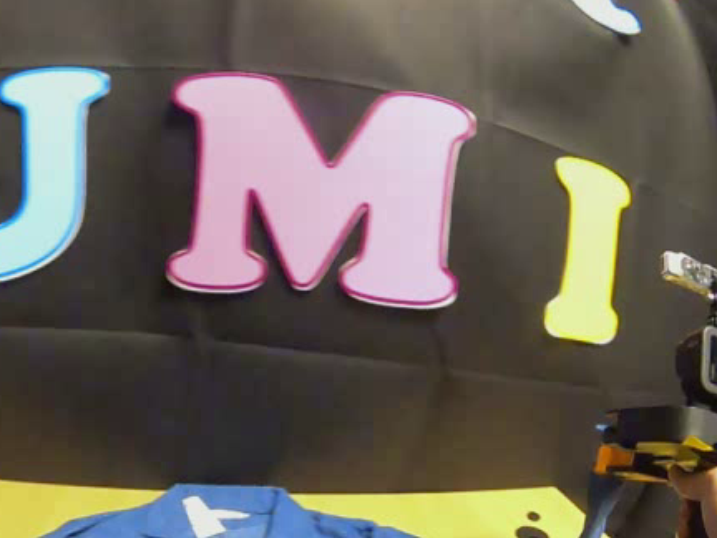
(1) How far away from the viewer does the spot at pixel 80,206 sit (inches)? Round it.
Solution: Looking through the camera, the spot at pixel 80,206 is about 22 inches away.
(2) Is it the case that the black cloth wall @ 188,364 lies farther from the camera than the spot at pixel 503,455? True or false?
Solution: false
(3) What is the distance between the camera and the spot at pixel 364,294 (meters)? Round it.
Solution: From the viewpoint of this photo, the spot at pixel 364,294 is 0.66 meters away.
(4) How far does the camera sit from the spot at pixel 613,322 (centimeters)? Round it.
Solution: The camera is separated from the spot at pixel 613,322 by 77 centimeters.
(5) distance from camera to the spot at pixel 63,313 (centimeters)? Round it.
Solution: From the viewpoint of this photo, the spot at pixel 63,313 is 57 centimeters away.
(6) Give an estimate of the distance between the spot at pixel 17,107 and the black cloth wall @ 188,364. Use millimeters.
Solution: The estimated distance from the black cloth wall @ 188,364 to the spot at pixel 17,107 is 422 millimeters.
